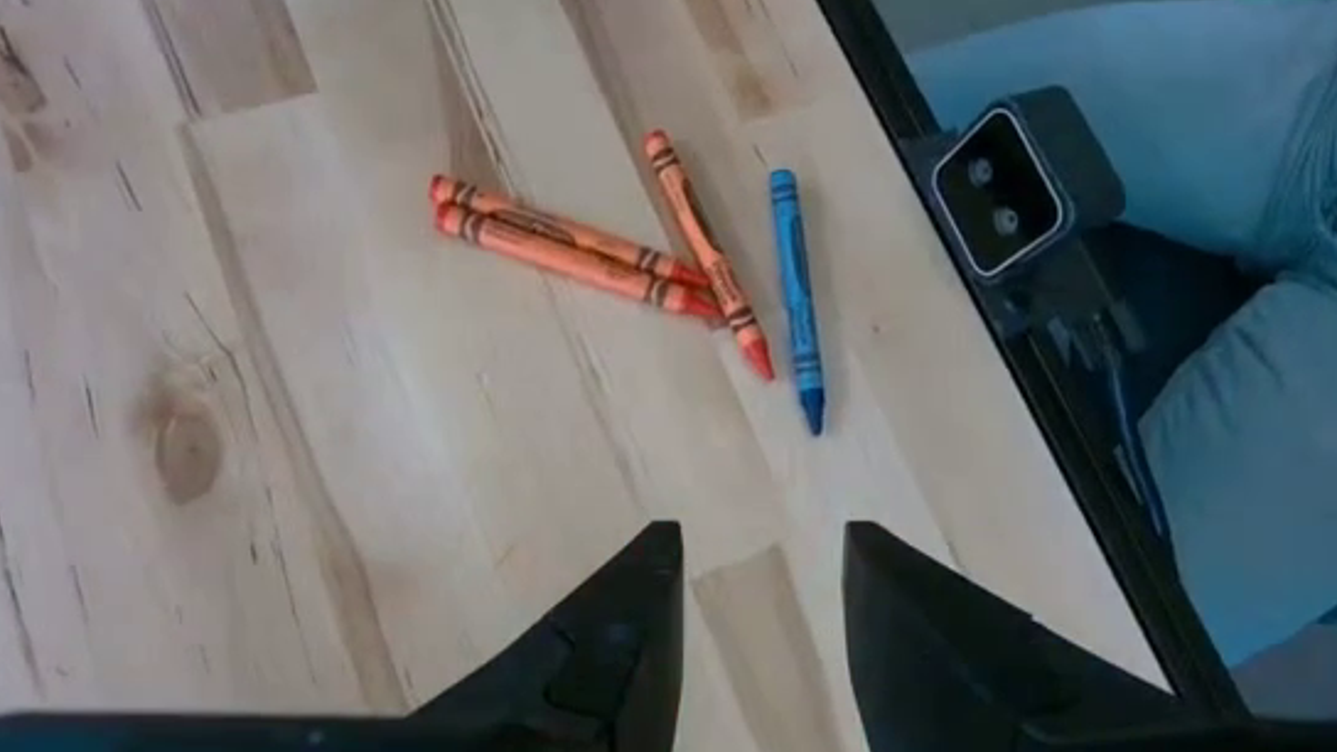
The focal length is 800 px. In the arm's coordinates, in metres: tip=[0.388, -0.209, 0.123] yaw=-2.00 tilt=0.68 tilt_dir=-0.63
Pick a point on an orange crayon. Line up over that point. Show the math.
Orange crayon: pixel (487, 232)
Spot straight below the gripper: (662, 629)
Gap right in the image ≈ -0.059 m
Gap up in the image ≈ 0.118 m
Image right, in the arm's axes = (cos(yaw), sin(yaw)) = (cos(-2.00), sin(-2.00)) = (-0.416, -0.909)
Image up, in the arm's axes = (-sin(yaw), cos(yaw)) = (0.909, -0.416)
Move = gap right × image right + gap up × image up = -0.059 × (-0.416, -0.909) + 0.118 × (0.909, -0.416) = (0.132, 0.005) m
Target = tip + move = (0.388, -0.209) + (0.132, 0.005) = (0.520, -0.204) m
Length of the move = √(0.132² + 0.005²) = 0.132 m
Lined up already (within 0.02 m)? 0.132 ≥ 0.02, so no
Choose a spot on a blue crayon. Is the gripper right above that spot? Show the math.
Blue crayon: pixel (782, 183)
Spot straight below the gripper: (662, 629)
Gap right in the image ≈ 0.037 m
Gap up in the image ≈ 0.147 m
Image right, in the arm's axes = (cos(yaw), sin(yaw)) = (cos(-2.00), sin(-2.00)) = (-0.416, -0.909)
Image up, in the arm's axes = (-sin(yaw), cos(yaw)) = (0.909, -0.416)
Move = gap right × image right + gap up × image up = 0.037 × (-0.416, -0.909) + 0.147 × (0.909, -0.416) = (0.118, -0.095) m
Target = tip + move = (0.388, -0.209) + (0.118, -0.095) = (0.506, -0.304) m
Length of the move = √(0.118² + (-0.095)²) = 0.151 m
Lined up (within 0.02 m)? 0.151 ≥ 0.02, so no
